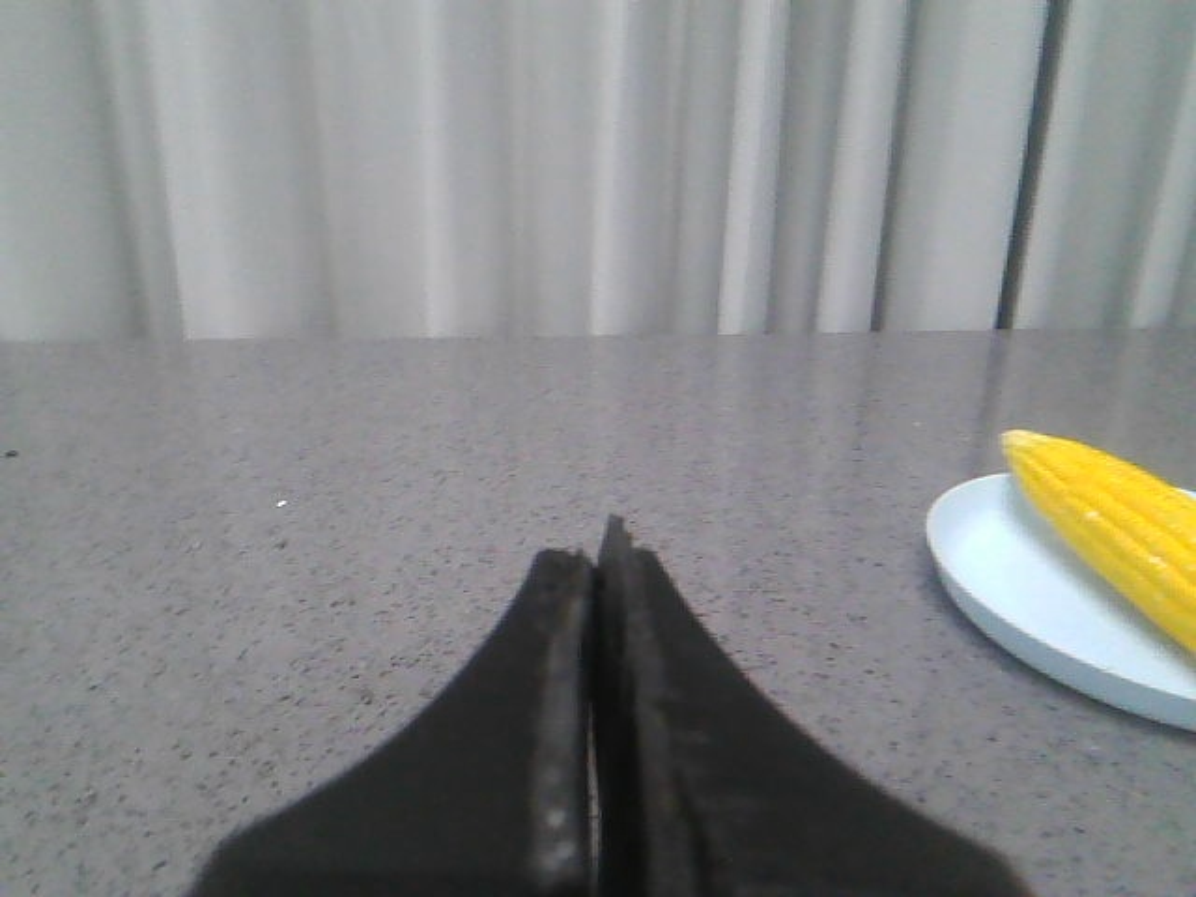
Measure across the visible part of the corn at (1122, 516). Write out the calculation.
Actual size: about 4.7 cm
Endpoints: (1083, 560), (1157, 478)
Size in the image = sqrt((1157 - 1083)^2 + (560 - 478)^2) = 110 px
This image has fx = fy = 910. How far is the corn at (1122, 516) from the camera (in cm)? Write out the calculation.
Depth = focal length * actual size / size in the image = 910 * 4.7 / 110 = 38.9 cm
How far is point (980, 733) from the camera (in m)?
0.318
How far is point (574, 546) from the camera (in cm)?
42.9
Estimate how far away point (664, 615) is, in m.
0.099
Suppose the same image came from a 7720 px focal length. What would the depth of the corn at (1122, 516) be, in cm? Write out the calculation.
Depth = focal length * actual size / size in the image = 7720 * 4.7 / 110 = 329.9 cm
